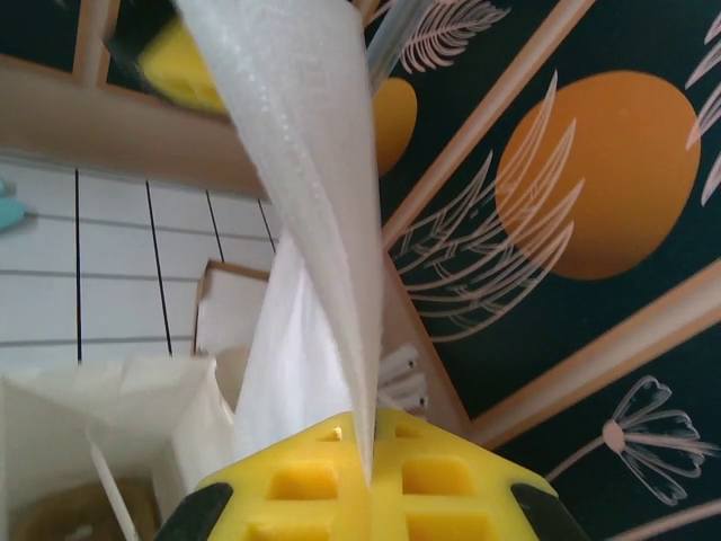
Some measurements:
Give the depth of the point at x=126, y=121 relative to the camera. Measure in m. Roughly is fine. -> Looks like 0.72 m.
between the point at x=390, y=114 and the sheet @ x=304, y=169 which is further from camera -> The point at x=390, y=114 is more distant.
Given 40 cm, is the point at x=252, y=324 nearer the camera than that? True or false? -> False
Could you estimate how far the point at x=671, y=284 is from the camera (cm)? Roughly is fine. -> The camera is 43 cm from the point at x=671, y=284.
